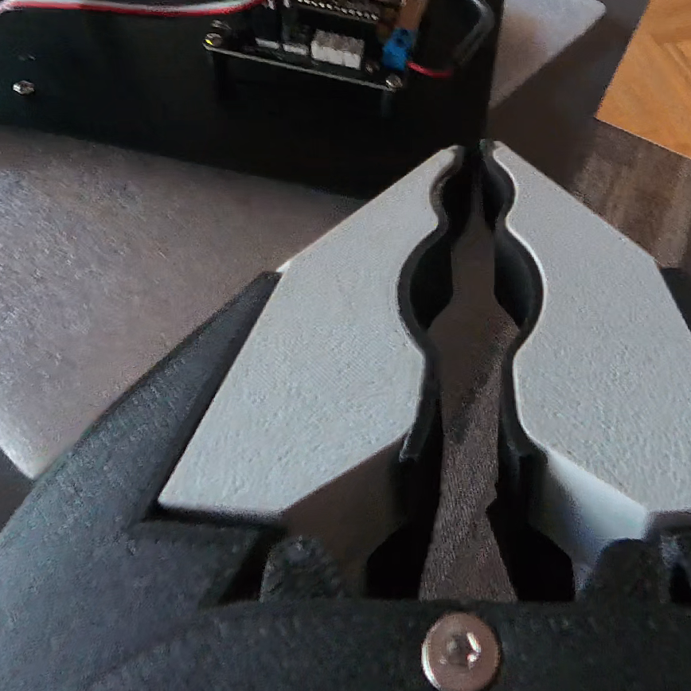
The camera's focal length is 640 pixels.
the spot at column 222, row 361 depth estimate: 3.5 inches
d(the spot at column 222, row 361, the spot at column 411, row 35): 6.4 inches
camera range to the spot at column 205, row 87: 9.0 inches
